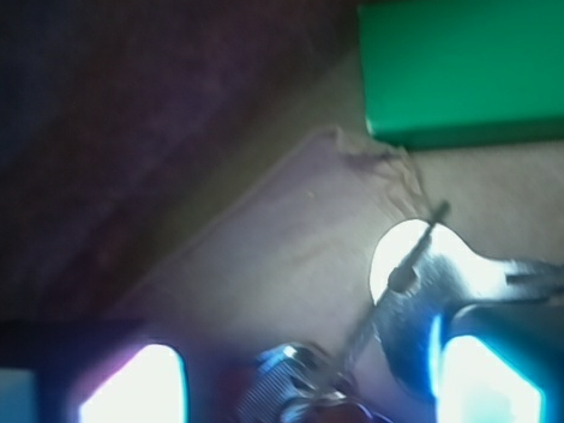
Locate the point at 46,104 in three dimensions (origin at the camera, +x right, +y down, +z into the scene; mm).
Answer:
(-41, -18, 67)

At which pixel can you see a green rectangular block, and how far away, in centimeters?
[517, 59], 7.2 centimeters

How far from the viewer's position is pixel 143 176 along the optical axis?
9.0 centimetres

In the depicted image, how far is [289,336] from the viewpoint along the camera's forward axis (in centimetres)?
8.2

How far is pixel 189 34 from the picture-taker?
0.079 meters

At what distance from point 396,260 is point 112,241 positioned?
0.064 metres

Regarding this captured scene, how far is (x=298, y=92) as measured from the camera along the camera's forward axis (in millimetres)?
93

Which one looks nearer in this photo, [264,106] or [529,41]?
[529,41]

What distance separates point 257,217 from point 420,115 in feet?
0.133

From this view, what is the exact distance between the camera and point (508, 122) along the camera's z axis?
0.073 m

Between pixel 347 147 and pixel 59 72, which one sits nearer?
pixel 59 72

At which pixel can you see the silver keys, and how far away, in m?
(457, 275), 0.075 m

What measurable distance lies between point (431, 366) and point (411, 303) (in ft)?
0.039

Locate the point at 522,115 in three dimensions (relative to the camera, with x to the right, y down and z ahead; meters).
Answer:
(0.045, -0.018, 0.071)

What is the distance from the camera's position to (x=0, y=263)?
0.072 m

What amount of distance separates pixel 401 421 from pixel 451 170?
0.167 ft

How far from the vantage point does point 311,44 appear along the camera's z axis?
0.092 m

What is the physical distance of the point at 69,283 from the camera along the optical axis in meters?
0.088

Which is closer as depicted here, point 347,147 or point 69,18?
point 69,18
